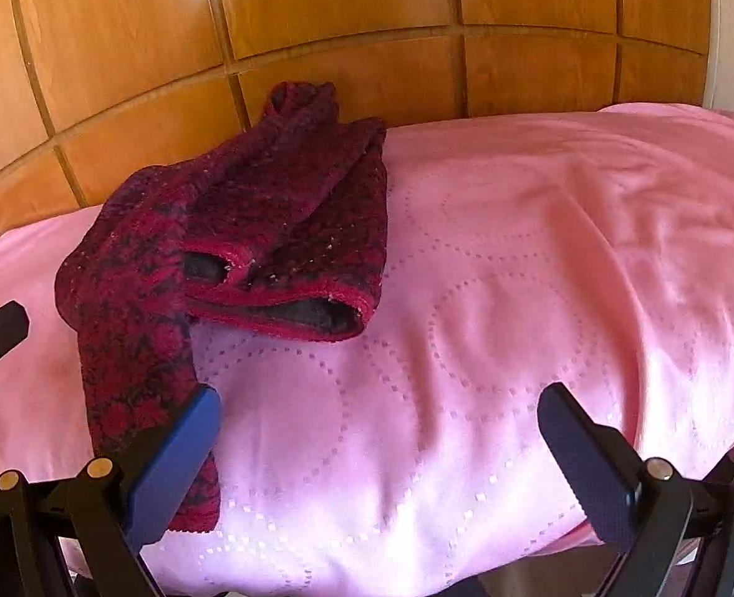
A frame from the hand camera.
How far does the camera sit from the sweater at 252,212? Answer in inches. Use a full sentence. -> The sweater at 252,212 appears at a camera distance of 10.7 inches.
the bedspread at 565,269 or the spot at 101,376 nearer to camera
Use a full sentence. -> Of the bedspread at 565,269 and the spot at 101,376, the shallower in depth is the spot at 101,376.
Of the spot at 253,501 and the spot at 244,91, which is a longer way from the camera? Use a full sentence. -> Measured from the camera, the farther of the spot at 253,501 and the spot at 244,91 is the spot at 244,91.
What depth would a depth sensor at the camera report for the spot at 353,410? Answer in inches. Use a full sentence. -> The spot at 353,410 sits 8.1 inches from the camera.
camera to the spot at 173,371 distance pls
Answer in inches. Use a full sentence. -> Relative to the camera, the spot at 173,371 sits at a depth of 6.3 inches.
